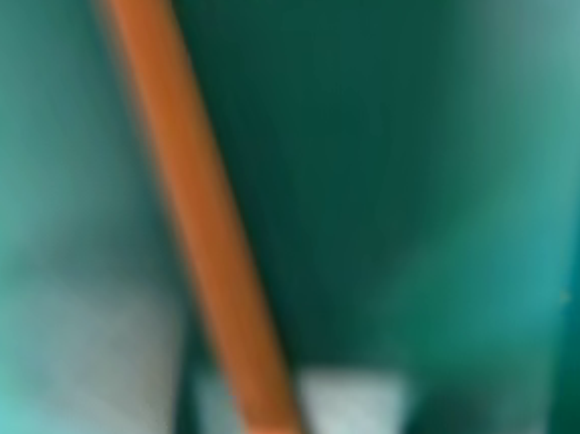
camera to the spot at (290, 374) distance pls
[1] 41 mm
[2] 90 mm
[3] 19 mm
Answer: [2] 90 mm
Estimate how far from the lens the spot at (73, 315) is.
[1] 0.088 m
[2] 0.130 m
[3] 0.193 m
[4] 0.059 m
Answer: [1] 0.088 m
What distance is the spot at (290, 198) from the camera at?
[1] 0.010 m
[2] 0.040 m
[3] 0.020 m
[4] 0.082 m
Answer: [4] 0.082 m
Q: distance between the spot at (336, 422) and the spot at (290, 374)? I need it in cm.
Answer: 1.0 cm
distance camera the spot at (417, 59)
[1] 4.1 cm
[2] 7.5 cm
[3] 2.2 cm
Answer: [2] 7.5 cm
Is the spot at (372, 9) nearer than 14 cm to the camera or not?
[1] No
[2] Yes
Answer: [2] Yes
